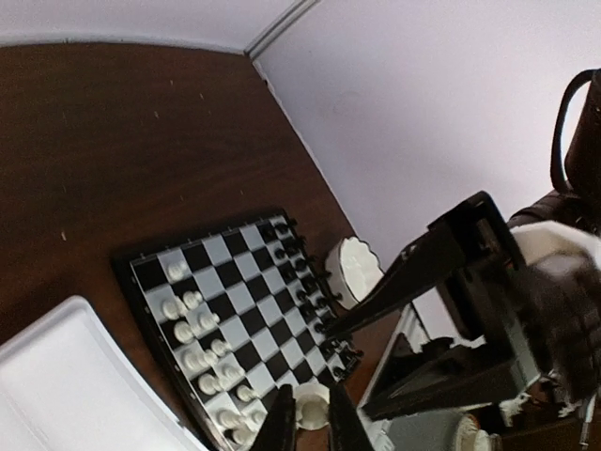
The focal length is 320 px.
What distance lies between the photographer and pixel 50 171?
250 millimetres

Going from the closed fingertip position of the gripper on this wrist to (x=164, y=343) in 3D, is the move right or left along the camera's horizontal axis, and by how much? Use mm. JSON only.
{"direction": "left", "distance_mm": 140}

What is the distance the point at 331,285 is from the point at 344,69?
1.501 feet

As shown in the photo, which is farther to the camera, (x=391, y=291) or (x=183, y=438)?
(x=183, y=438)

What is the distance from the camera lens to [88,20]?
0.321m

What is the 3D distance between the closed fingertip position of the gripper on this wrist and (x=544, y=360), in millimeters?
117

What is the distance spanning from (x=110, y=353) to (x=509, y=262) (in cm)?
28.5

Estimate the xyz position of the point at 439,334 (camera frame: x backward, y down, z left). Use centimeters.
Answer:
(-73.5, 25.4, -33.4)

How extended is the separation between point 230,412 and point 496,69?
0.696 metres

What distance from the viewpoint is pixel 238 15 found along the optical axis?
0.538m

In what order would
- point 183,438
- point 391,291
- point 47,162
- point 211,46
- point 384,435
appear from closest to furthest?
point 391,291
point 183,438
point 47,162
point 384,435
point 211,46

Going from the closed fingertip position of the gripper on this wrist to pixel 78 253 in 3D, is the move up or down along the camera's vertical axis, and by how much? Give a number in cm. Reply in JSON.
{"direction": "up", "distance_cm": 3.5}

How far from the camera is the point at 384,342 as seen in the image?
0.588m

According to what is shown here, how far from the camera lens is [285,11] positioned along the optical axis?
1.980 feet

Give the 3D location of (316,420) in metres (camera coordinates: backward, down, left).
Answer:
(-0.091, 0.061, -0.003)

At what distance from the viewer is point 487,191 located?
567mm

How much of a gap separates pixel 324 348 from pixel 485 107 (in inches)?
20.69

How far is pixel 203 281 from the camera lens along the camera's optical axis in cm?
33.4

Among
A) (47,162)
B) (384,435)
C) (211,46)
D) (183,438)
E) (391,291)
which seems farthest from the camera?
(211,46)

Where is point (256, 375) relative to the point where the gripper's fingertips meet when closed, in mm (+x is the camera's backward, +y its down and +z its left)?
(-241, 107, 61)

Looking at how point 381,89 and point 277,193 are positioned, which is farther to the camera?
point 381,89

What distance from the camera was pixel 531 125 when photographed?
48.1 centimetres

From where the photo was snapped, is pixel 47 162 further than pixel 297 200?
No

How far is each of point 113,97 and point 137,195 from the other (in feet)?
0.504

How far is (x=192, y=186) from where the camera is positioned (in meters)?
0.396

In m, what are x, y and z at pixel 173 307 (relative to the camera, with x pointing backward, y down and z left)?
(-0.292, 0.073, 0.136)

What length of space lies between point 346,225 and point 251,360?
38.4 centimetres
